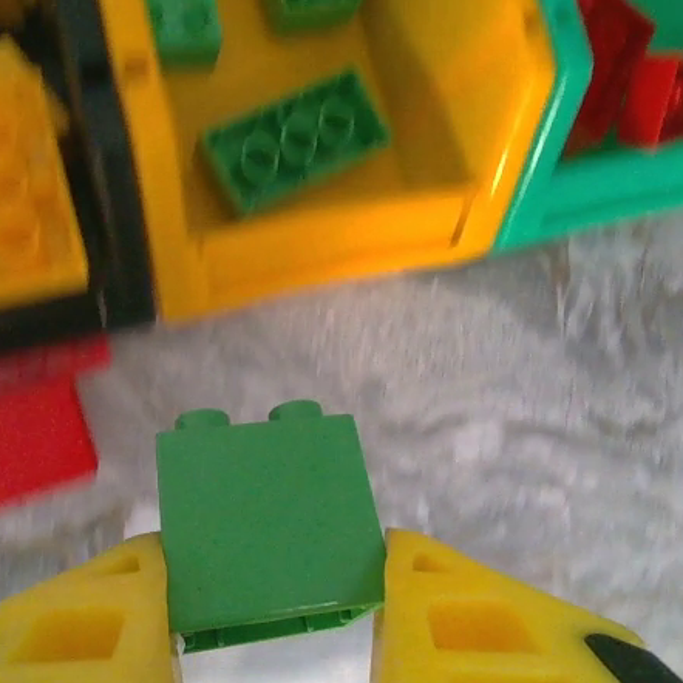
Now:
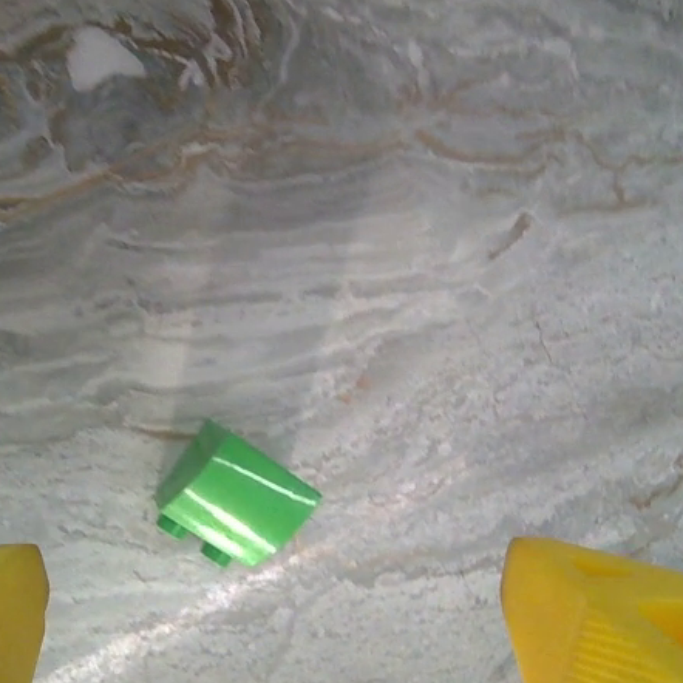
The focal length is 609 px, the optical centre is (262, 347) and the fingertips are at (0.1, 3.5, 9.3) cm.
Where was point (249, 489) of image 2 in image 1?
out of view
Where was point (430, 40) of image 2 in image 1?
[436, 498]
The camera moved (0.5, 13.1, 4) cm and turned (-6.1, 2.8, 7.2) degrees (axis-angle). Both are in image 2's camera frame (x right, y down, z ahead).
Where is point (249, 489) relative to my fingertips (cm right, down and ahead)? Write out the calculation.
In image 1: out of view, so can't triangulate
Estimated depth ≈ 15.9 cm
Right of the camera = (x - centre x) × depth / focal length = (249 - 262) × 15.9 / 609 = -0.3 cm
Down from the camera = (y - centre y) × depth / focal length = (489 - 347) × 15.9 / 609 = 3.7 cm
From the fingertips = (right, down, depth) - fingertips = (-0.3, 3.7, 15.9) - (0.1, 3.5, 9.3) = (-0.4, 0.2, 6.6) cm
Would closing now pinch that exact spot? no
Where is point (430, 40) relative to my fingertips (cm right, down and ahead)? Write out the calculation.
In image 1: (436, 498)
Lens distortion: small
With the camera's turn undone = (436, 498) rotated by (6.1, -2.8, -7.2) degrees = (414, 409)
Shift in y = 409 - 40 = 369 px
Pixels from centre = 409 - 347 = 62 px
Depth = (focal length × move down - pixels from centre × move ahead) / shift = (609 × 13.1 - 62 × 4) / 369 = (7977.9 - 248) / 369 = 7729.9 / 369 = 20.9 cm
Right of the camera = (x - centre x) × depth / focal length = (430 - 262) × 20.9 / 609 = 5.8 cm
Down from the camera = (y - centre y) × depth / focal length = (40 - 347) × 20.9 / 609 = -10.5 cm
From the fingertips = (right, down, depth) - fingertips = (5.8, -10.5, 20.9) - (0.1, 3.5, 9.3) = (5.7, -14.0, 11.6) cm
Would closing now pinch that exact spot? no
